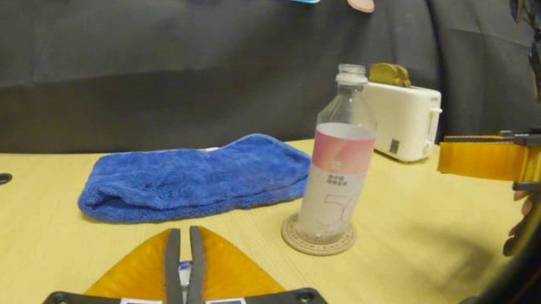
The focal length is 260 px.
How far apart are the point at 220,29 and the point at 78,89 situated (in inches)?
13.35

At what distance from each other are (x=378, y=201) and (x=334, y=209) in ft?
0.552

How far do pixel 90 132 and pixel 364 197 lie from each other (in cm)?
54.6

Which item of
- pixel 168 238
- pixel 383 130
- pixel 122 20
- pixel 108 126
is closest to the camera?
pixel 168 238

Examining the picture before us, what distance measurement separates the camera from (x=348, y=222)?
280 millimetres

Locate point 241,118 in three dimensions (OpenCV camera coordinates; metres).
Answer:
(-0.067, -0.089, 0.586)

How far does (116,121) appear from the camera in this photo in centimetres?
45.0

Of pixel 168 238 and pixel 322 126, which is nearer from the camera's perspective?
pixel 168 238

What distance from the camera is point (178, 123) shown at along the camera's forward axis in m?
0.518

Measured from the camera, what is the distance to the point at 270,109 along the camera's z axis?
24.21 inches

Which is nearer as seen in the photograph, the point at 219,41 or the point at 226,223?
the point at 226,223

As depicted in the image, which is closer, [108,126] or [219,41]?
[108,126]

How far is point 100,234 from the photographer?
0.794ft

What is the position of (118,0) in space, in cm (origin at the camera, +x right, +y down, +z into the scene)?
(-27.9, -34.7, 35.4)

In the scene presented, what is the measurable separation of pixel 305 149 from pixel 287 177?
9.20 inches

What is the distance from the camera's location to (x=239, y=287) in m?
0.087

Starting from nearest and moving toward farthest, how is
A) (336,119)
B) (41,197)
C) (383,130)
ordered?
(336,119), (41,197), (383,130)

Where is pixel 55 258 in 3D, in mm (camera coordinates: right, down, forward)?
(-211, 145, 179)

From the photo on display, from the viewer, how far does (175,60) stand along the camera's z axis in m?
0.460

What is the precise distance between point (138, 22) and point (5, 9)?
0.317 meters

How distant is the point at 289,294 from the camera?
78mm

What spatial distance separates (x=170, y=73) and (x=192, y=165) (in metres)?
0.237

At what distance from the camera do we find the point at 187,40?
0.457m
